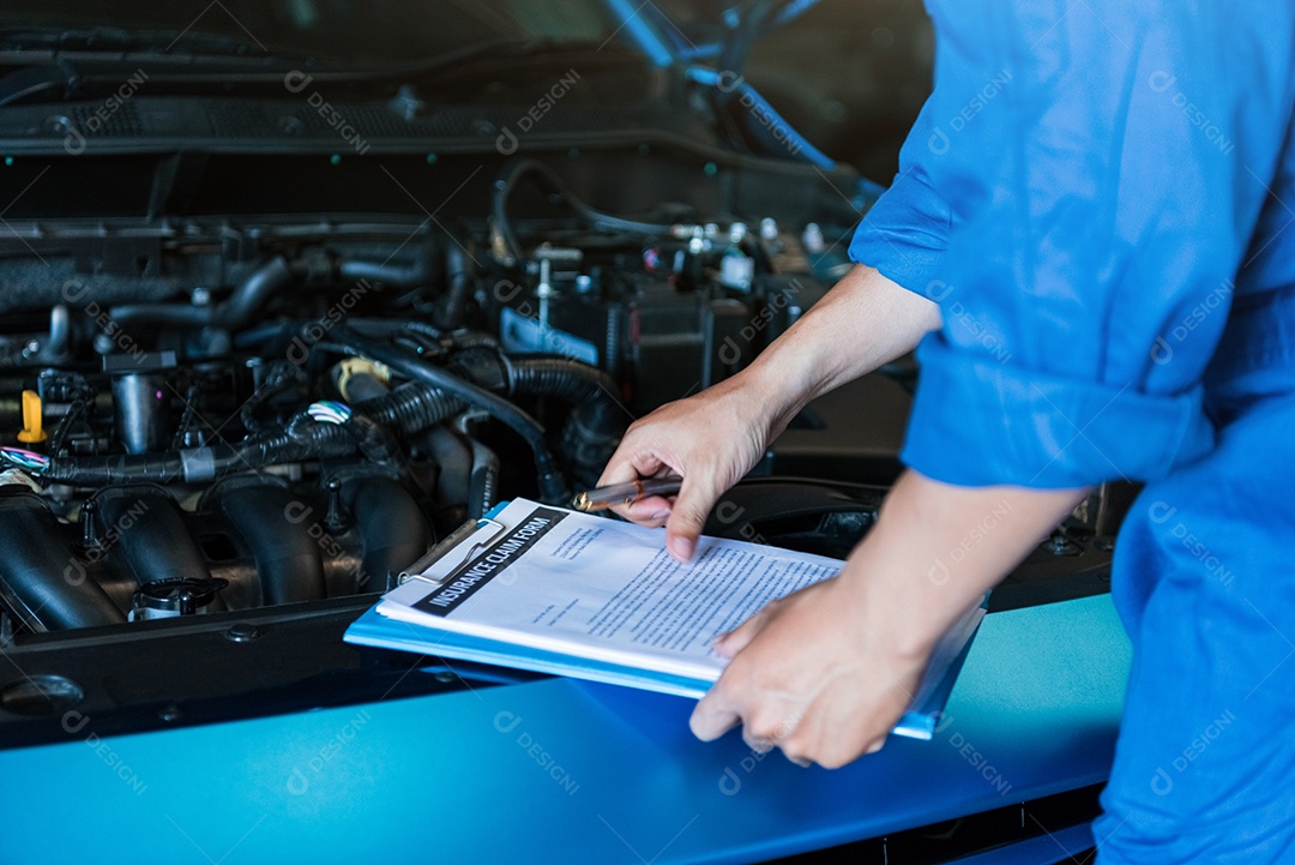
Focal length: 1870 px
[request] how long is the white paper document
A rough figure will do.
[reply] 12 inches
[request] The clipboard near column 536, row 655: how long? A rough figure will do.
[reply] 11 inches
